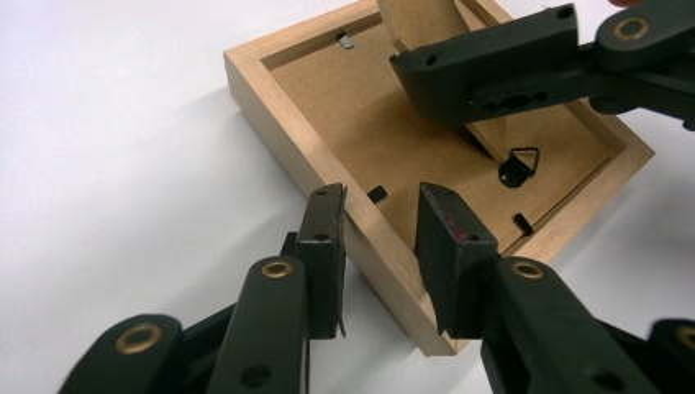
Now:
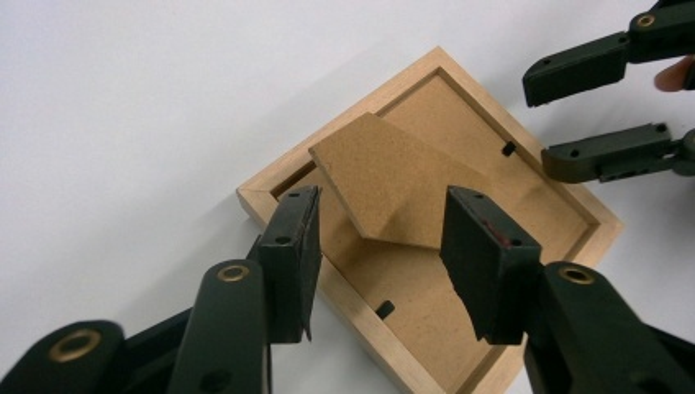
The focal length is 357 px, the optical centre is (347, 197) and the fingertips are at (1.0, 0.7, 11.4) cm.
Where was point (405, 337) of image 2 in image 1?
[396, 220]
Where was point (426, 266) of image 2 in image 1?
[426, 151]
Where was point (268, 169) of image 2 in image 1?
[260, 40]
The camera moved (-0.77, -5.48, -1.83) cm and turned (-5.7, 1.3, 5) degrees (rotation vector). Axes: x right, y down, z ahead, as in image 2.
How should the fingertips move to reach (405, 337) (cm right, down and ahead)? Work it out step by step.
In image 1: (396, 220)
Lens distortion: small
With the camera's turn undone = (396, 220) rotated by (5.7, -1.3, -5) degrees = (388, 180)
Parallax in y = 180 - 337 = -157 px
Pixels from centre = 180 - 197 = -17 px
Depth = (focal length · move down - pixels from centre · move ahead) / parallax = (357 · (-5.48) - (-17) · (-1.83)) / (-157) = (-1956.36 - 31.11) / (-157) = -1987.47 / (-157) = 12.7 cm
Right of the camera = (x - centre x) · depth / focal length = (405 - 347) · 12.7 / 357 = 2.1 cm
Down from the camera = (y - centre y) · depth / focal length = (337 - 197) · 12.7 / 357 = 5.0 cm
Offset = (right, down, depth) - fingertips = (2.1, 5.0, 12.7) - (1.0, 0.7, 11.4) = (1.1, 4.3, 1.3) cm
Between the fingers? no
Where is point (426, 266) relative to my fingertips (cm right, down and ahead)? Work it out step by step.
In image 1: (426, 151)
Lens distortion: small
With the camera's turn undone = (426, 151) rotated by (5.7, -1.3, -5) degrees = (413, 108)
Parallax in y = 108 - 266 = -158 px
Pixels from centre = 108 - 197 = -89 px
Depth = (focal length · move down - pixels from centre · move ahead) / parallax = (357 · (-5.48) - (-89) · (-1.83)) / (-158) = (-1956.36 - 162.87) / (-158) = -2119.23 / (-158) = 13.4 cm
Right of the camera = (x - centre x) · depth / focal length = (426 - 347) · 13.4 / 357 = 3.0 cm
Down from the camera = (y - centre y) · depth / focal length = (266 - 197) · 13.4 / 357 = 2.6 cm
Offset = (right, down, depth) - fingertips = (3.0, 2.6, 13.4) - (1.0, 0.7, 11.4) = (2.0, 1.9, 2.0) cm
Between the fingers? no
